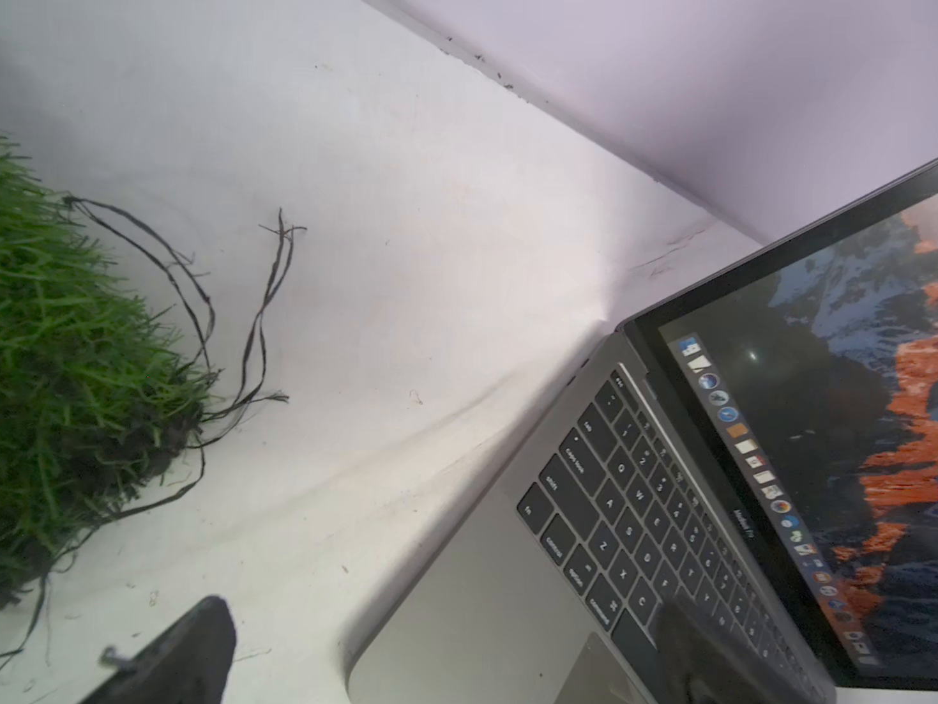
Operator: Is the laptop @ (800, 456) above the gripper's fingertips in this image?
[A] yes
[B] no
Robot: [A] yes
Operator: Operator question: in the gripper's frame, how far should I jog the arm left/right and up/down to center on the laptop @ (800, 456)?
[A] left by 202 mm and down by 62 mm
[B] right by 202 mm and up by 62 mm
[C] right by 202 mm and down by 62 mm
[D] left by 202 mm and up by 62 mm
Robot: [C] right by 202 mm and down by 62 mm
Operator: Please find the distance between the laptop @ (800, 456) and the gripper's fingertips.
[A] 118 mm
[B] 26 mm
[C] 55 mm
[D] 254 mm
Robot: [D] 254 mm
